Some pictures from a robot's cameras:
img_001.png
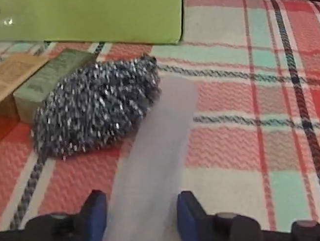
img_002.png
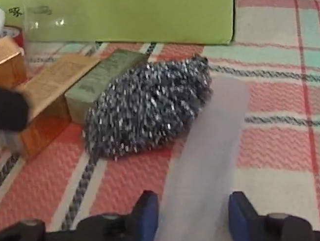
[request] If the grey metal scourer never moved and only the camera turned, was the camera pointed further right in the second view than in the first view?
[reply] No.
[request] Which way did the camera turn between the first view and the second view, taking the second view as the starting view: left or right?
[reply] Right.
